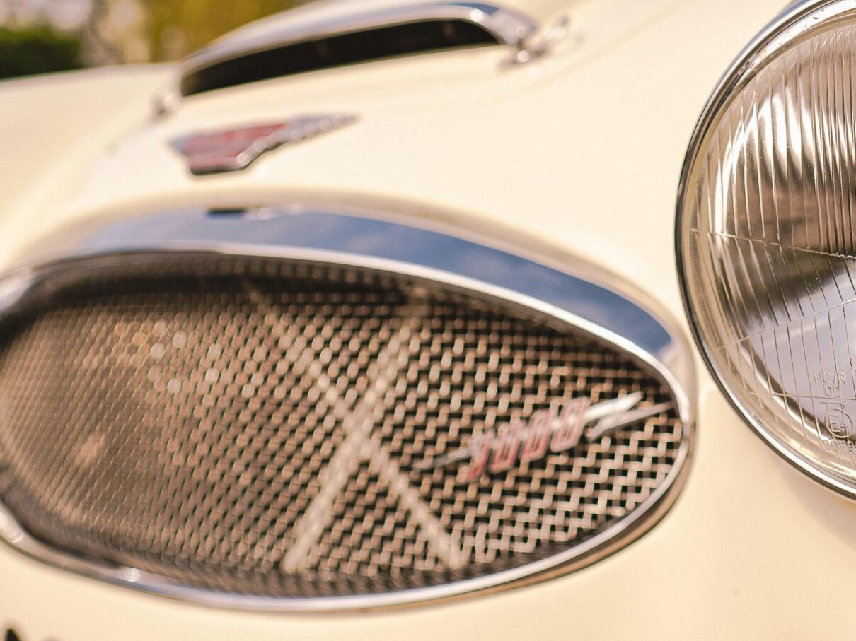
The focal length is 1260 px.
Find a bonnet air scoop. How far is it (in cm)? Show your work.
Position in the image: (353, 42)
Edge pixels: (182, 71), (530, 20)
Size in pixels = sqrt((530 - 182)^2 + (71 - 20)^2) = 352 px
Actual size: about 23.0 cm
Depth = focal length * actual size / size in pixels = 1260 * 23.0 / 352 = 82.3 cm
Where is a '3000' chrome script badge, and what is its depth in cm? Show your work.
Position in the image: (543, 434)
Edge pixels: (414, 468), (668, 403)
Size in pixels = sqrt((668 - 414)^2 + (468 - 403)^2) = 262 px
Actual size: about 13.1 cm
Depth = focal length * actual size / size in pixels = 1260 * 13.1 / 262 = 63.0 cm
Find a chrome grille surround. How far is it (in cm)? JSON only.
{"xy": [308, 409], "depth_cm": 70.5}
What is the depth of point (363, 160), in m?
0.705
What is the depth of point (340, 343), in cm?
69.7
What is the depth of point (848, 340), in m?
0.490
